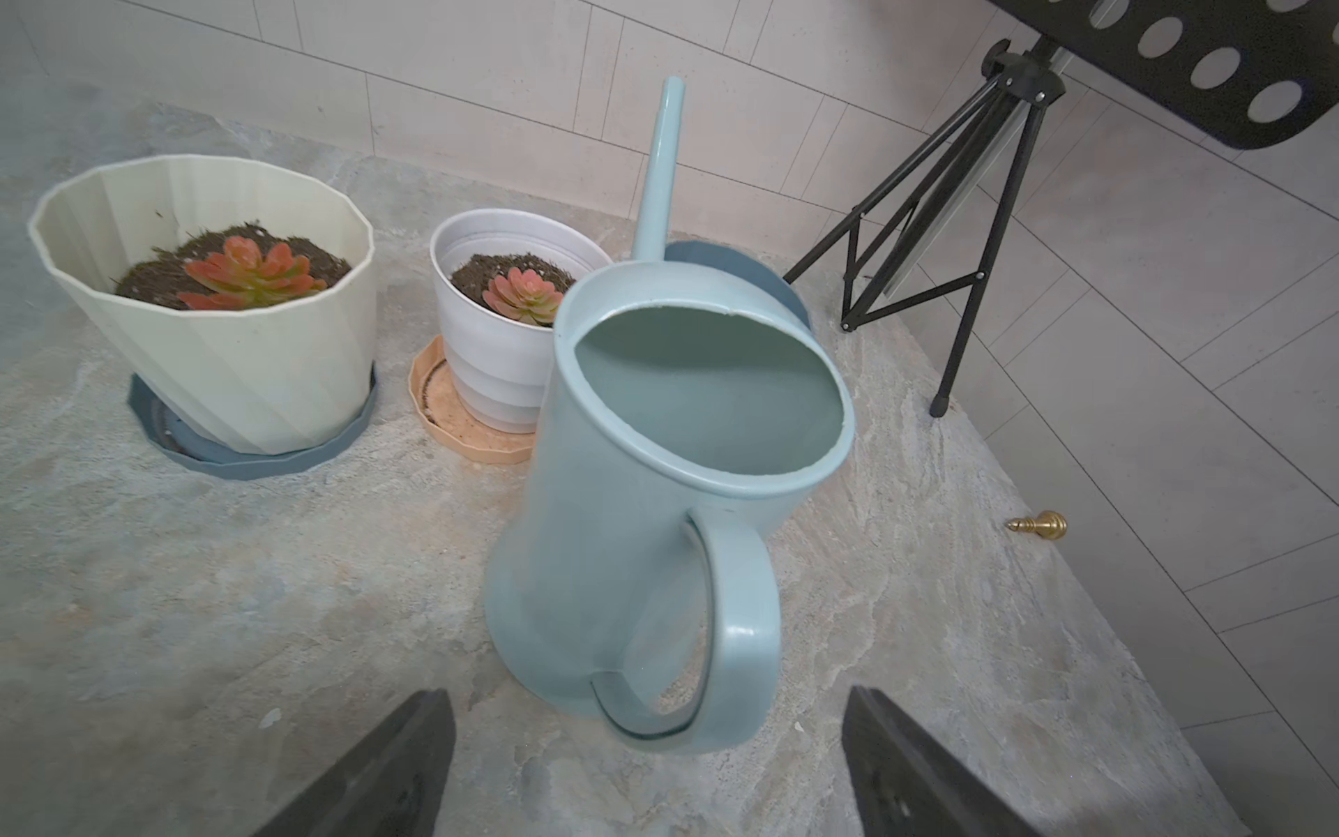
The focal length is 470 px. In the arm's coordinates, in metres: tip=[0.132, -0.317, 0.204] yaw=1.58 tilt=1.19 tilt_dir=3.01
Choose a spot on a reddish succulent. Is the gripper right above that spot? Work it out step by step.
Reddish succulent: at (248, 283)
Where the gripper would land: (530, 798)
Gap right in the image ≈ -0.195 m
Gap up in the image ≈ 0.203 m
Image right, in the arm's axes = (cos(yaw), sin(yaw)) = (cos(1.58), sin(1.58)) = (-0.009, 1.000)
Image up, in the arm's axes = (-sin(yaw), cos(yaw)) = (-1.000, -0.009)
Move = gap right × image right + gap up × image up = -0.195 × (-0.009, 1.000) + 0.203 × (-1.000, -0.009) = (-0.201, -0.197) m
Goal = tip + move = (0.132, -0.317) + (-0.201, -0.197) = (-0.069, -0.514) m
Length of the move = √((-0.201)² + (-0.197)²) = 0.281 m
Lined up (within 0.02 m)? 0.281 ≥ 0.02, so no
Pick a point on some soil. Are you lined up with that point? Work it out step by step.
Soil: at (160, 277)
Where the gripper would land: (530, 798)
Gap right in the image ≈ -0.245 m
Gap up in the image ≈ 0.209 m
Image right, in the arm's axes = (cos(yaw), sin(yaw)) = (cos(1.58), sin(1.58)) = (-0.009, 1.000)
Image up, in the arm's axes = (-sin(yaw), cos(yaw)) = (-1.000, -0.009)
Move = gap right × image right + gap up × image up = -0.245 × (-0.009, 1.000) + 0.209 × (-1.000, -0.009) = (-0.207, -0.247) m
Goal = tip + move = (0.132, -0.317) + (-0.207, -0.247) = (-0.075, -0.564) m
Length of the move = √((-0.207)² + (-0.247)²) = 0.322 m
Lined up (within 0.02 m)? 0.322 ≥ 0.02, so no
